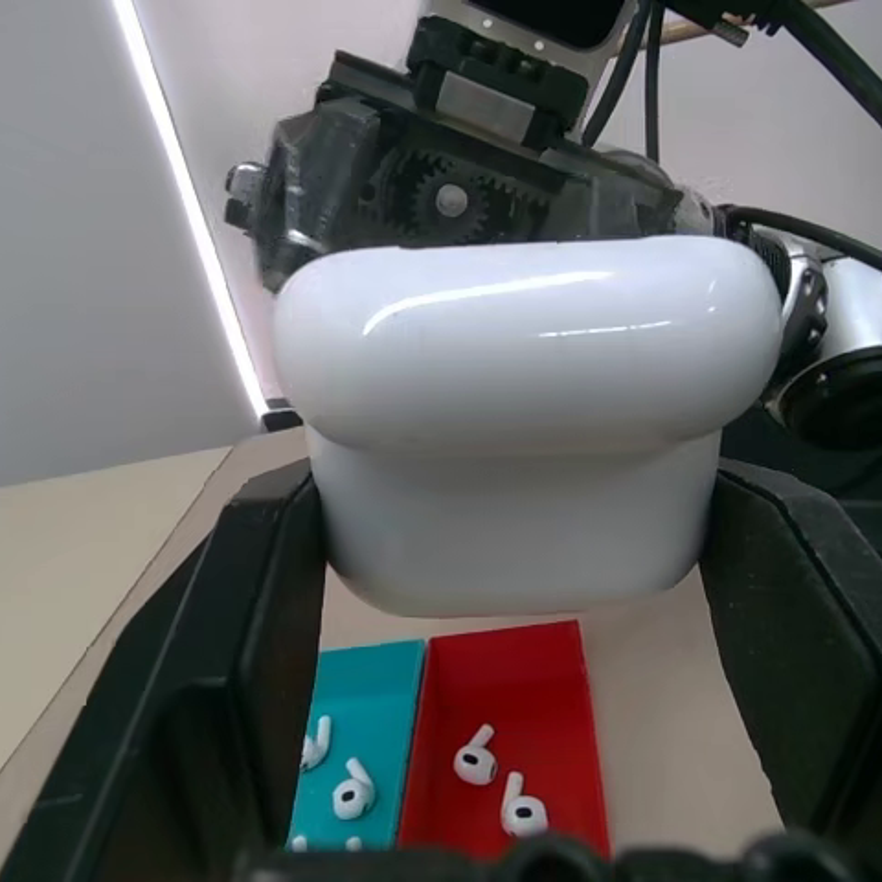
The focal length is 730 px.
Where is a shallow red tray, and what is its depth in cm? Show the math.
Location: (482, 675)
Edges: (414, 741), (594, 738)
Apparent size = √((594 - 414)² + (741 - 738)²) = 180 px
Actual size ≈ 7.5 cm
Distance from the camera = focal length · actual size / apparent size = 730 · 7.5 / 180 = 30.4 cm
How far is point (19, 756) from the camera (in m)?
0.36
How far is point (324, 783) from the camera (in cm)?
30.9
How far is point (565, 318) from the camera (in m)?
0.07
